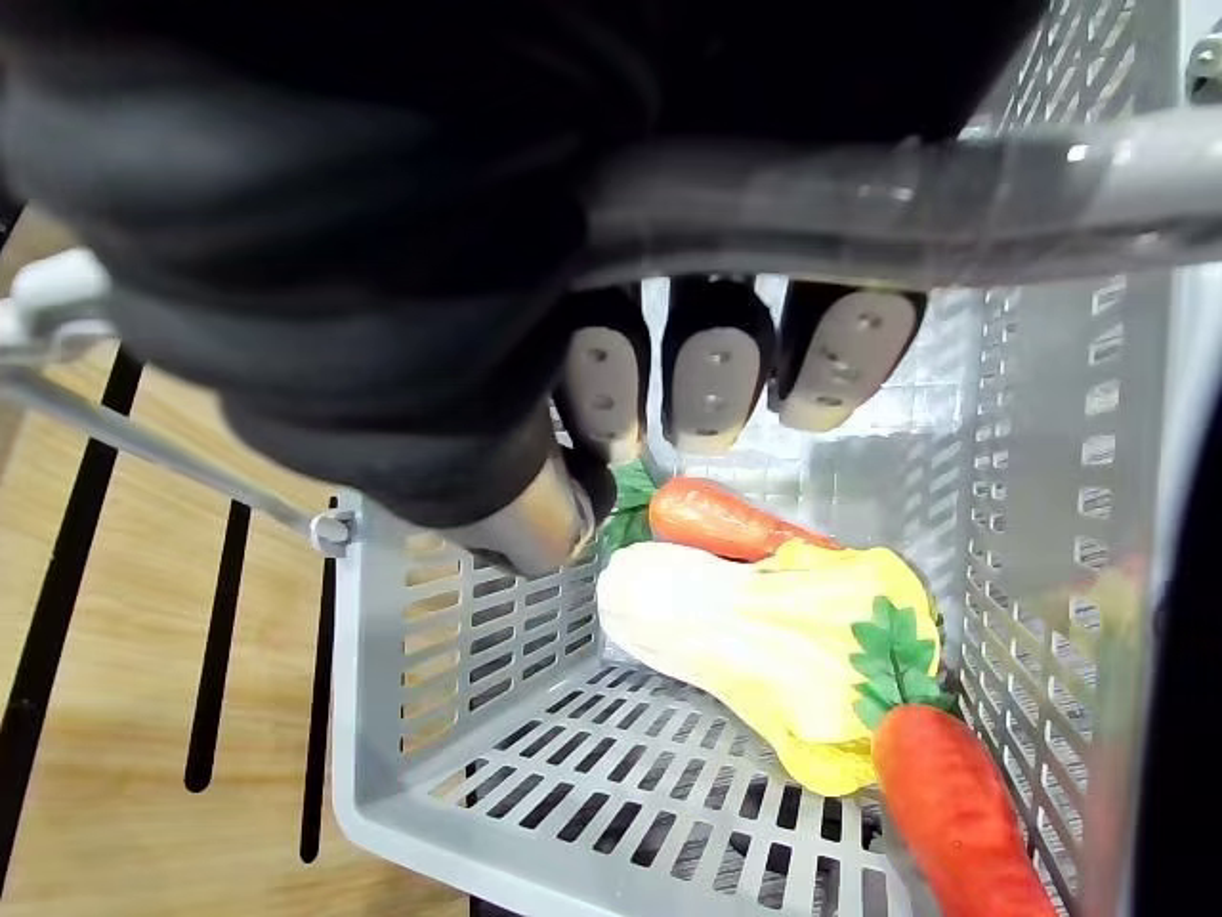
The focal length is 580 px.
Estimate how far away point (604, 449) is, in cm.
11.5
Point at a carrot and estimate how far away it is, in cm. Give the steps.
Position in the image: (680, 501)
Edge pixels: (736, 557), (750, 504)
Size in the image = √((750 - 736)² + (557 - 504)²) = 55 px
Actual size ≈ 3.1 cm
Depth = focal length · actual size / size in the image = 580 · 3.1 / 55 = 32.7 cm
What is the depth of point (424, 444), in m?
0.067
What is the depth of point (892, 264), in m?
0.061
